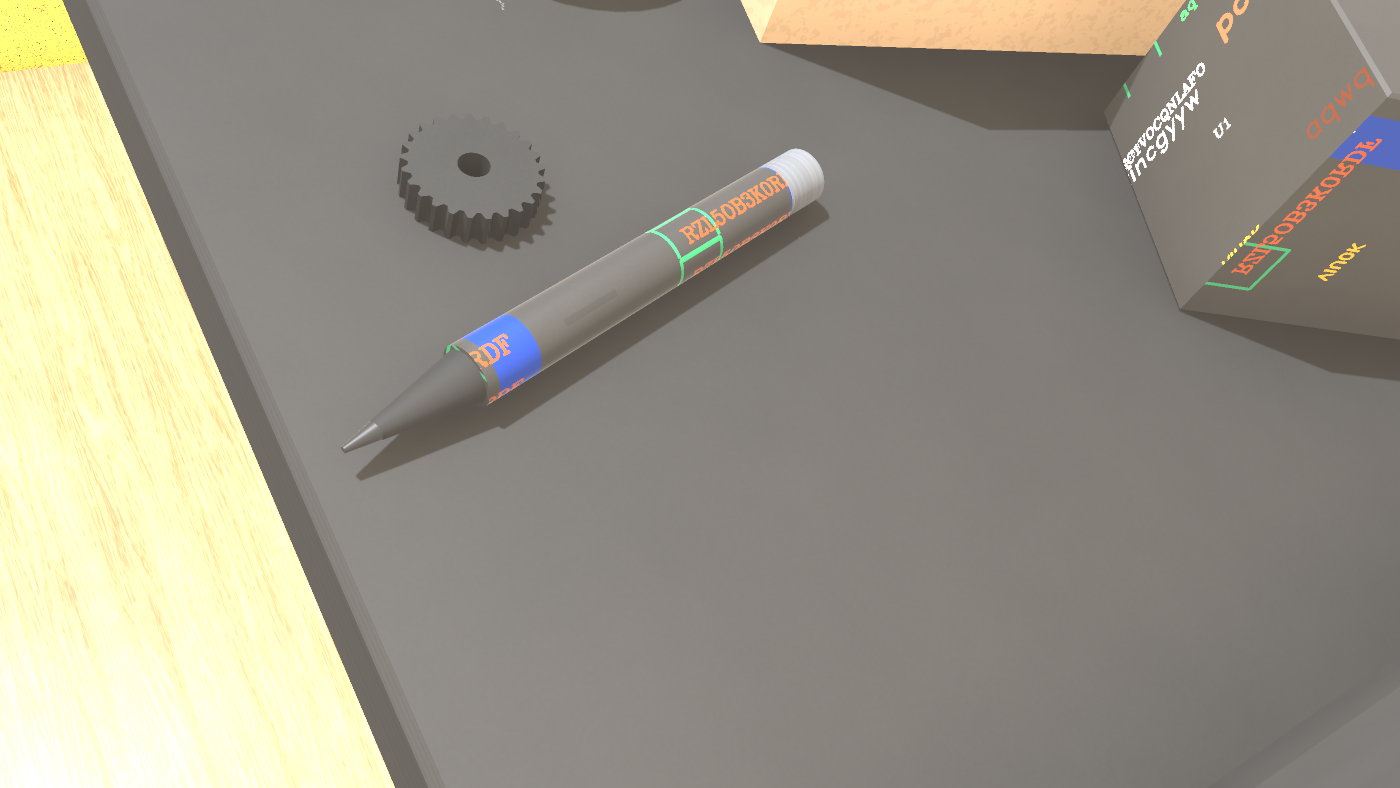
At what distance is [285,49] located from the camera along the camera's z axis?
0.260 meters

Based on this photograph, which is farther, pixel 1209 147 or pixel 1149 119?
pixel 1149 119

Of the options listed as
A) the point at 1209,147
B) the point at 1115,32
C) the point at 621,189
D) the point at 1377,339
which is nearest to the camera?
the point at 621,189

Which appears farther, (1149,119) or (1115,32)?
(1115,32)

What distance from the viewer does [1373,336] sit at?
0.313 m

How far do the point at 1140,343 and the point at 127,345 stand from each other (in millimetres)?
897

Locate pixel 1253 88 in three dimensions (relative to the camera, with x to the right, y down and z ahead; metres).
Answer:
(0.131, -0.073, 0.278)

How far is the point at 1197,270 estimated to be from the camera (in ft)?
0.954

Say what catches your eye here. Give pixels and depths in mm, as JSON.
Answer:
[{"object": "gear", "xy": [470, 178], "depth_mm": 243}]

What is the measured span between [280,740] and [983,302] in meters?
0.712

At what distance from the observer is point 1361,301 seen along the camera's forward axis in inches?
11.76

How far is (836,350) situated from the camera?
25.5 cm

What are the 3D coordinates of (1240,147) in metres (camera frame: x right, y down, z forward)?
(0.129, -0.059, 0.280)

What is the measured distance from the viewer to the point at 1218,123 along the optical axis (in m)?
0.289

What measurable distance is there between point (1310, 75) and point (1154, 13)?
9.5 centimetres

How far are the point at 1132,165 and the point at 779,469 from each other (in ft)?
0.510

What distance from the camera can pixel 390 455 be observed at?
0.690 ft

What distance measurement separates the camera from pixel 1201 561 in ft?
0.823
